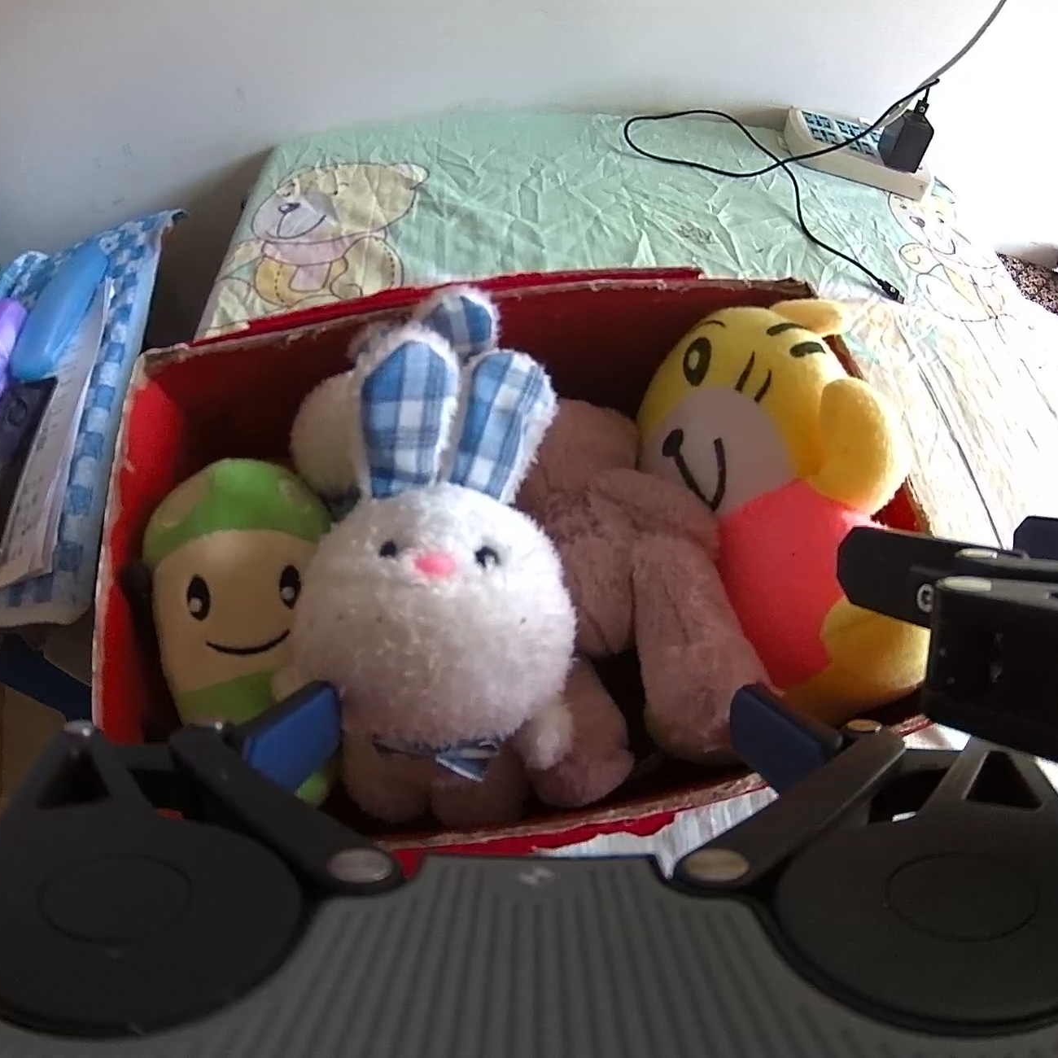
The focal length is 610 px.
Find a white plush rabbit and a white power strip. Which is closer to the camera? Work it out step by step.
White plush rabbit: pixel (433, 608), depth ≈ 14.4 cm
White power strip: pixel (808, 130), depth ≈ 48.4 cm
Comparison: 14.4 < 48.4
Closer: white plush rabbit
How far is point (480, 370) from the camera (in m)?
0.187
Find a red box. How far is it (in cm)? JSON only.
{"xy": [216, 398], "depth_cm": 23.2}
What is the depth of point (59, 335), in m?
0.371
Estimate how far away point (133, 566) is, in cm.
17.7
